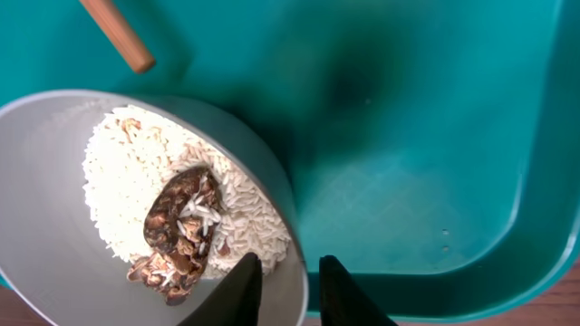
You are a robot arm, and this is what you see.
distance camera to the surface at (118, 45)	8.5 cm
depth to the surface at (393, 147)	11.5 cm
the surface at (42, 197) range from camera	11.7 cm
camera range to the surface at (490, 186)	11.5 cm
spatial distance the surface at (237, 292) to the surface at (425, 224)	9.2 cm
deeper object, the surface at (425, 224) vs the surface at (237, 292)	The surface at (425, 224)
the surface at (472, 79) observed depth	10.0 cm
